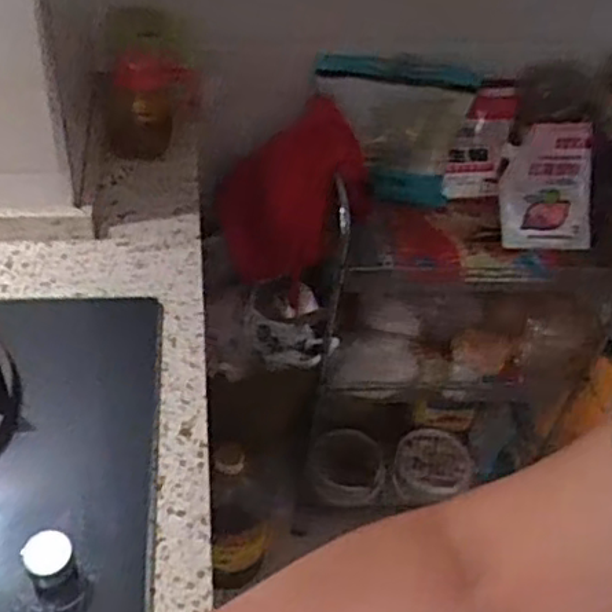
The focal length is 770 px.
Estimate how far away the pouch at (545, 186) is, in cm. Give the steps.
Endpoints: (545, 123), (545, 249)
Real size ≈ 19.8 cm
Apparent size = 249 - 123 = 126 px
Depth = focal length * real size / apparent size = 770 * 19.8 / 126 = 121.0 cm
